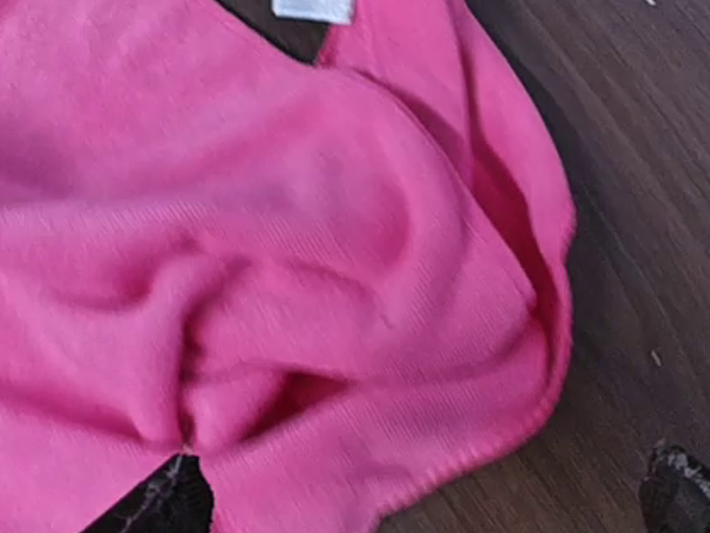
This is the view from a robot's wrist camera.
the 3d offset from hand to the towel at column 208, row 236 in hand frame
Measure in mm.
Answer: Left 64 millimeters, up 8 millimeters, forward 78 millimeters.
